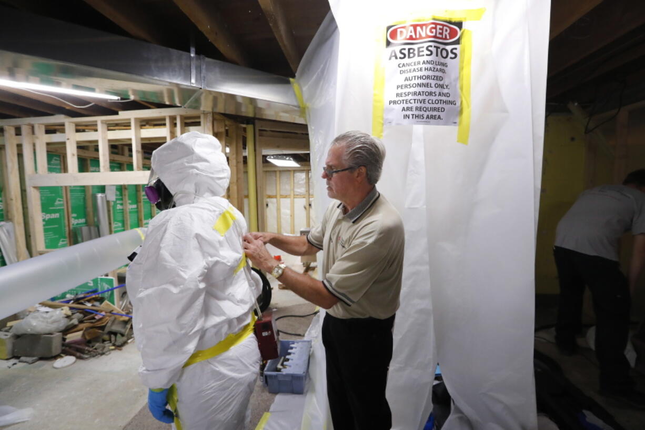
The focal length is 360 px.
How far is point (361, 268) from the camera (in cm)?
146.0
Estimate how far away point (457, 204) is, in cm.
158.3
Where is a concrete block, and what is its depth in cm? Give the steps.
Position in the image: (39, 345)
Endpoints: (13, 347), (62, 343)
Span in the image = sqrt((62 - 13)**2 + (347 - 343)**2) = 49 px
Physical span ~ 39.0 cm
Depth = focal length * physical span / span in the image = 360 * 39.0 / 49 = 286.5 cm
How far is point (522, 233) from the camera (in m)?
1.510
